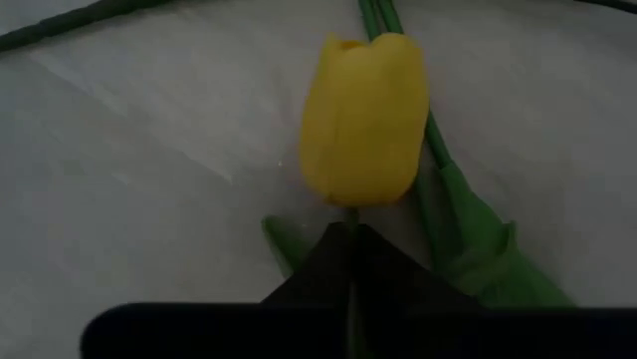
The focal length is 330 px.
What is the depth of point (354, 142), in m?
0.088
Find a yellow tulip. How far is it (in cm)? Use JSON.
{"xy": [365, 111], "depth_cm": 8.5}
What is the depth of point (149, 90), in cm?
11.1
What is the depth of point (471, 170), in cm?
9.9
